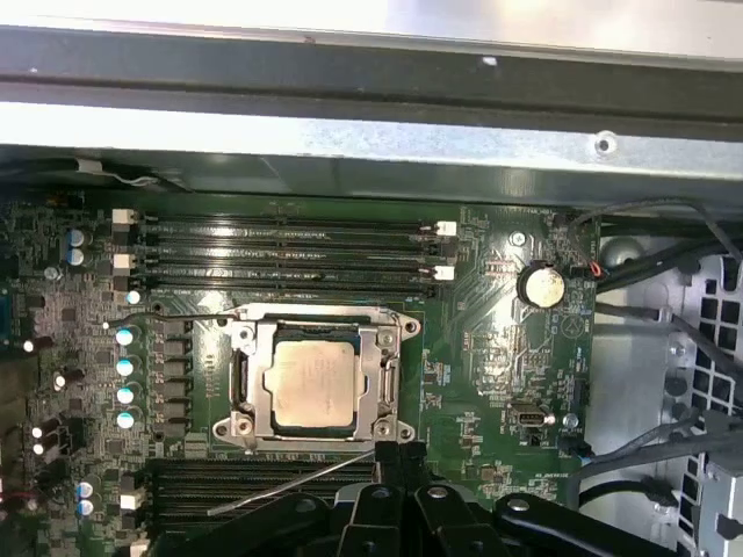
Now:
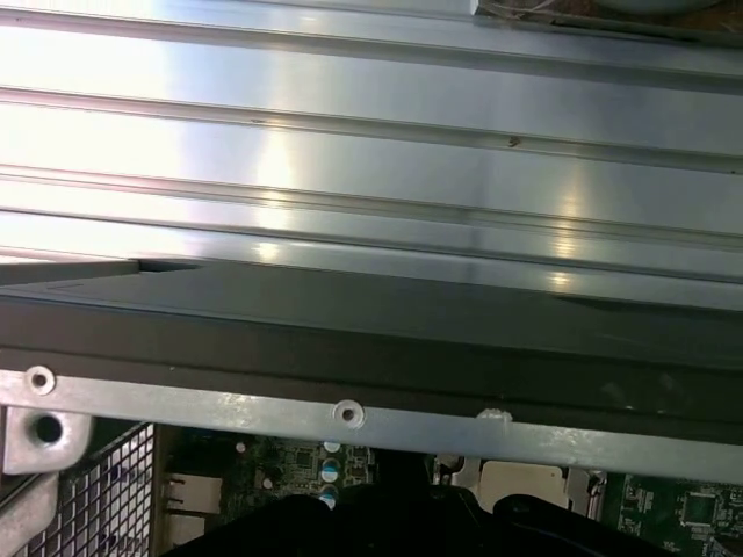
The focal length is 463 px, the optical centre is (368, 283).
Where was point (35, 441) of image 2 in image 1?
out of view
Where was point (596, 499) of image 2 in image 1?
[392, 374]
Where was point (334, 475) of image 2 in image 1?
[129, 367]
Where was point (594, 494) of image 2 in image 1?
[389, 368]
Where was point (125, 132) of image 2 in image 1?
out of view
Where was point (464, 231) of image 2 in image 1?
hidden
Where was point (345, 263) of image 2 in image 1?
hidden
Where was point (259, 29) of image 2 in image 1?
out of view
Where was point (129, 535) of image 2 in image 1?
out of view
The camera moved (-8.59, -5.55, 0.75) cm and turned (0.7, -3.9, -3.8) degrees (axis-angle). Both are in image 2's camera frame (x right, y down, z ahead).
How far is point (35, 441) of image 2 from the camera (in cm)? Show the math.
Same point in image 1: out of view, so can't triangulate
Estimated depth ≈ 7.7 cm
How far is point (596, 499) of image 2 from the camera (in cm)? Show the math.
Same point in image 1: (392, 374)
Lens distortion: small
With the camera's turn undone = (392, 374) rotated by (-0.7, 3.9, 3.8) degrees = (417, 383)
Disparity in x = 417 - 596 = -179 px
Pixels from centre = 417 - 368 = 49 px
Depth = (focal length * move right - pixels from centre * move ahead) / disparity = (463 * (-8.59) - 49 * 0.75) / (-179) = (-3977.17 - 36.75) / (-179) = -4013.92 / (-179) = 22.4 cm
